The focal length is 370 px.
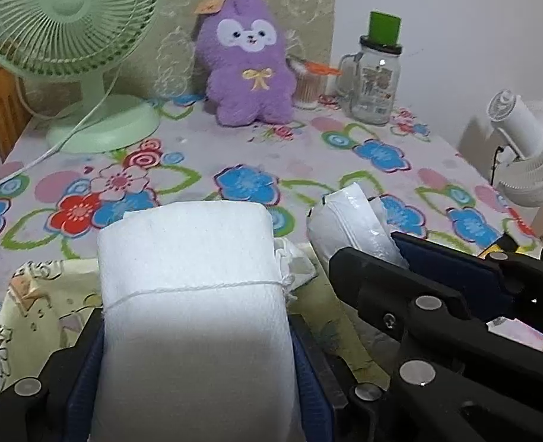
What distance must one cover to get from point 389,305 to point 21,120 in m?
0.634

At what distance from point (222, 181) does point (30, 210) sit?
0.222 m

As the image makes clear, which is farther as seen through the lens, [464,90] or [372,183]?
[464,90]

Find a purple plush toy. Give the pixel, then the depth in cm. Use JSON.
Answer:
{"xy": [248, 59], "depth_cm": 49.3}

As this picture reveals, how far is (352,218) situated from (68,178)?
1.231 ft

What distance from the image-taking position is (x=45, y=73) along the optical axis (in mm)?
330

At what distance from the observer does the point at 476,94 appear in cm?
80.4

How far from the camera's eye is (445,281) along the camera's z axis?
11.7 cm

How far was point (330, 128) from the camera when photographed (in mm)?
560

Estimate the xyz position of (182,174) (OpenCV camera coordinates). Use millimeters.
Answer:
(-103, -54, 415)

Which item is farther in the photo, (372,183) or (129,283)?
(372,183)

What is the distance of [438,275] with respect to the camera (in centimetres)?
11.9

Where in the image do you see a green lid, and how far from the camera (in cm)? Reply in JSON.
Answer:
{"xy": [385, 28], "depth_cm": 50.3}

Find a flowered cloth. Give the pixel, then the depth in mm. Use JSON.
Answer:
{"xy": [251, 177], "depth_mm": 426}

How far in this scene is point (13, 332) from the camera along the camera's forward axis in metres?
0.135

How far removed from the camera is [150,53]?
1.802 ft

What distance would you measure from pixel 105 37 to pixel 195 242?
0.338 meters

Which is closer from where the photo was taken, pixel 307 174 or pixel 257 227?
pixel 257 227

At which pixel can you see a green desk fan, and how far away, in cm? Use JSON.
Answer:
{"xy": [67, 5], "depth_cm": 27.6}

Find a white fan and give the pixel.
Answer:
(536, 148)

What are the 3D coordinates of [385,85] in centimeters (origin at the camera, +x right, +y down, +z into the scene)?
(19.5, -21.7, 55.1)

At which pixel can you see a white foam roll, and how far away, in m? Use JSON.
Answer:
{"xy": [191, 332], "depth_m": 0.095}

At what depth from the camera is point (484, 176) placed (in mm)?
1002
